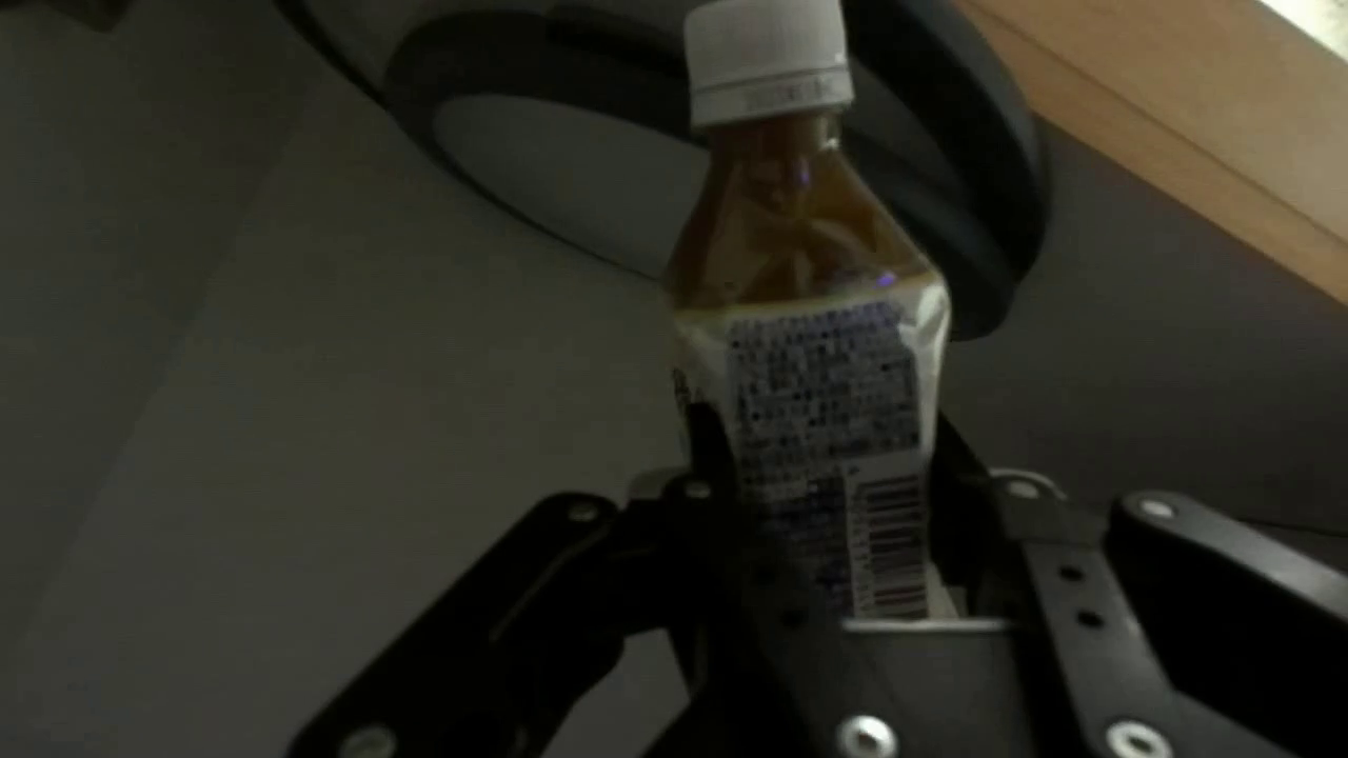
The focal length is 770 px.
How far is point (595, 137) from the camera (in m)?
0.241
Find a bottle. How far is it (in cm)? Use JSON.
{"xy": [807, 296], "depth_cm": 13.6}
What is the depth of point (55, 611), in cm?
37.1
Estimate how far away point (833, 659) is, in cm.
8.0
